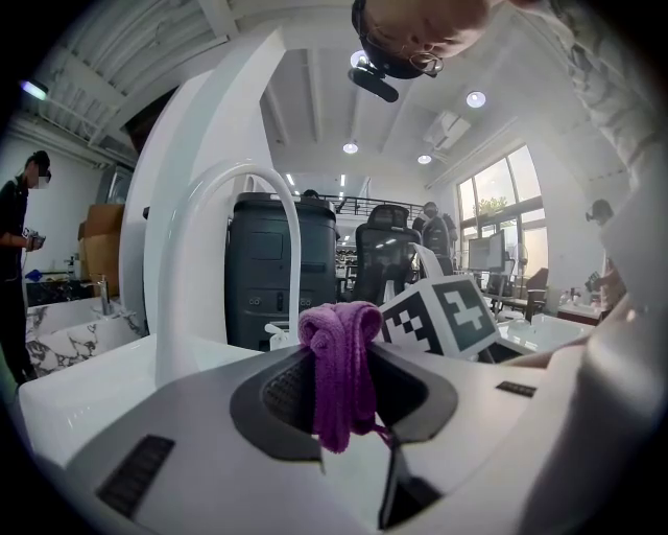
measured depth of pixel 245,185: 5.4 ft
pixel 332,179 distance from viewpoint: 19.0 ft
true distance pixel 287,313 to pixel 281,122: 20.6 ft
